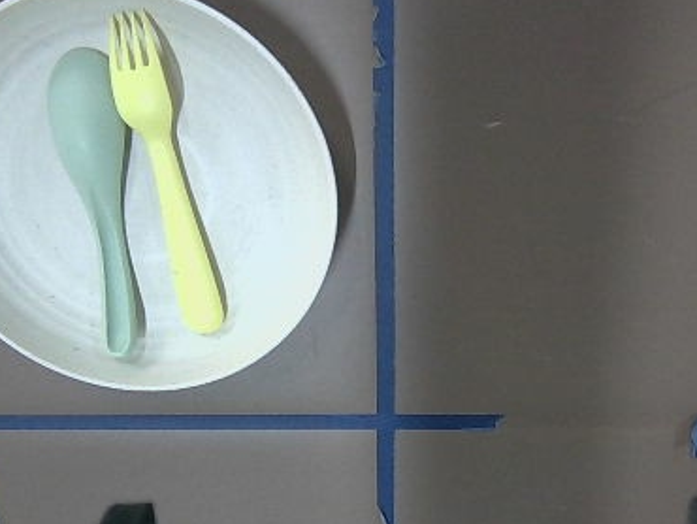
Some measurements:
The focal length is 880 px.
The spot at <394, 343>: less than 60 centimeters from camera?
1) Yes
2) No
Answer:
1)
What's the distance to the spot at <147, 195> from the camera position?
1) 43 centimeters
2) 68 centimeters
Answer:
1)
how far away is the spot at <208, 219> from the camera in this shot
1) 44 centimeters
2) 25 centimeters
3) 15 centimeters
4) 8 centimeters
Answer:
1)
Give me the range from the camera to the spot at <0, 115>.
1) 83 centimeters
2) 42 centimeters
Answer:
2)
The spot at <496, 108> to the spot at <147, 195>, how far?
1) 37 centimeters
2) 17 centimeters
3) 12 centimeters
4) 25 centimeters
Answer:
2)
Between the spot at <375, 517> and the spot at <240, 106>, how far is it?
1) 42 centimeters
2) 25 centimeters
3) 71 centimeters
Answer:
2)
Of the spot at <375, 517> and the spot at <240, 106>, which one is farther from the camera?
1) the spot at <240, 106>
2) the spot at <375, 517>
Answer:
2)
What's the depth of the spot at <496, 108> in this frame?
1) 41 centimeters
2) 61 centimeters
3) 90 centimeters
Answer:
1)
